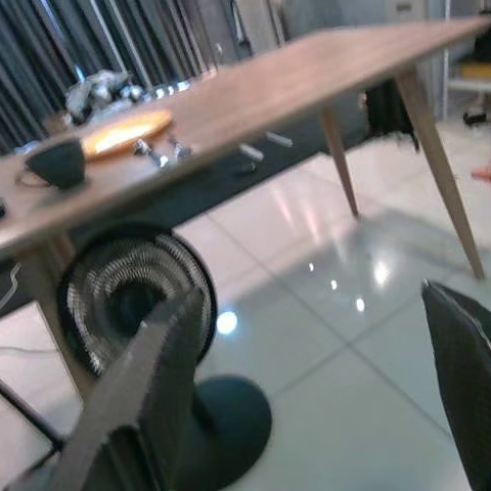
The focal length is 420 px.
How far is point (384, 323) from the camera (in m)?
1.070
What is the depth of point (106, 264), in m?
0.683
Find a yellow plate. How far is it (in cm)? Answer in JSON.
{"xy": [119, 135], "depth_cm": 74.7}
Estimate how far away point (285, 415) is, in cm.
92.5
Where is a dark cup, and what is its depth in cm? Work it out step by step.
Position in the image: (57, 164)
Edges: (38, 175), (84, 157)
Size in pixels = sqrt((84 - 38)^2 + (175 - 157)^2) = 49 px
Actual size: about 6.7 cm
Distance from the camera = focal length * actual size / size in pixels = 420 * 6.7 / 49 = 57.4 cm
